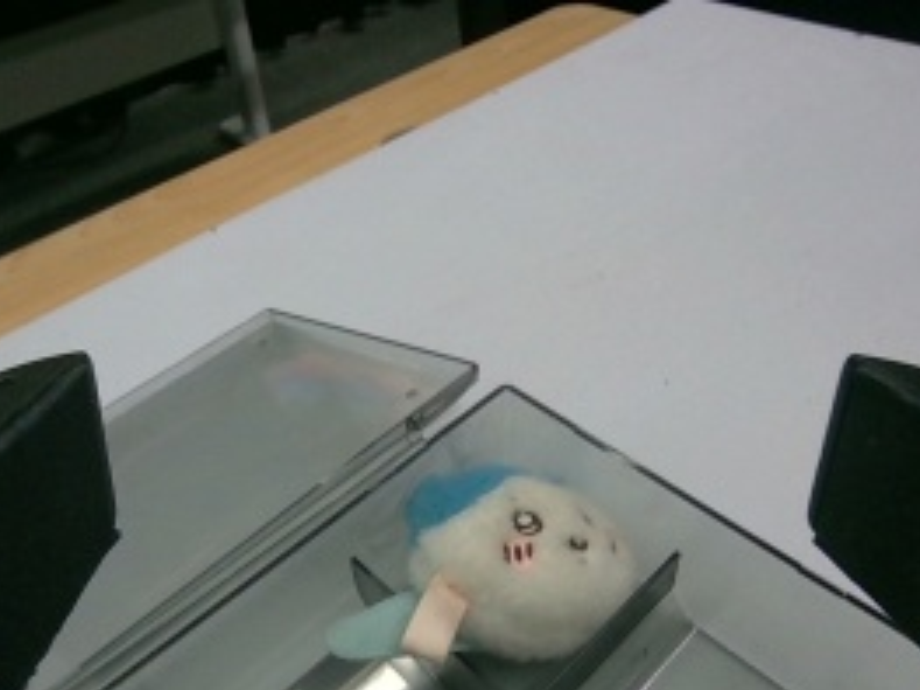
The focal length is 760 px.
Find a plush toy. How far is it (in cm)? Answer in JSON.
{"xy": [522, 555], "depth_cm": 17.7}
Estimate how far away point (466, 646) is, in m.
0.17
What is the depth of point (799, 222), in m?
0.33
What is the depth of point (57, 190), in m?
1.86
